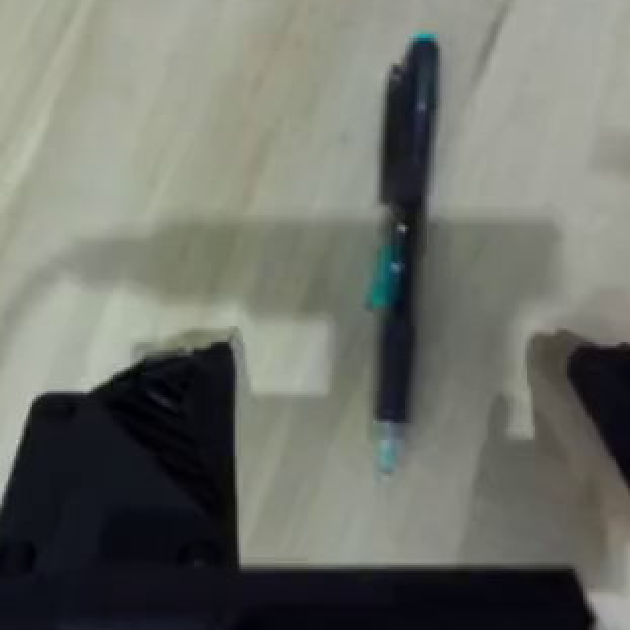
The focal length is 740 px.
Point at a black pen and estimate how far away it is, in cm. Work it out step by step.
Position in the image: (412, 80)
Endpoints: (379, 470), (416, 38)
Span in pixels = sqrt((416 - 379)**2 + (470 - 38)**2) = 434 px
Physical span ~ 14.5 cm
Distance = focal length * physical span / span in pixels = 740 * 14.5 / 434 = 24.7 cm
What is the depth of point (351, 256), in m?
0.254
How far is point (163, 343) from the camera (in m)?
0.261
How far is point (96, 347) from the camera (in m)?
0.264
